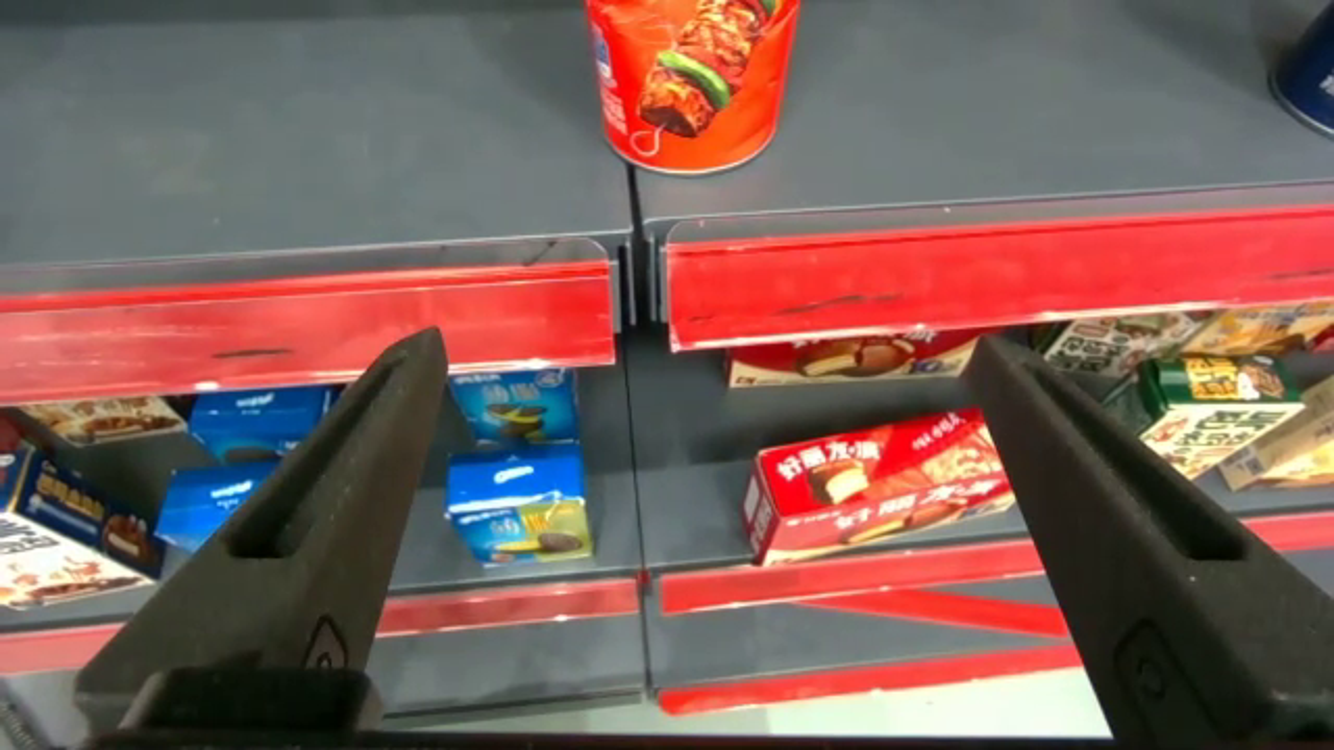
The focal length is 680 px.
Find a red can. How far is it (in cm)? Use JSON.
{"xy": [693, 53], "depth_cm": 23.0}
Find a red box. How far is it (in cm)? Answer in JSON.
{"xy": [849, 488], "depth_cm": 52.6}
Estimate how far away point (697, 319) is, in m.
0.275
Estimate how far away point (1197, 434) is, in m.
0.546
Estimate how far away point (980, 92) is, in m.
0.291
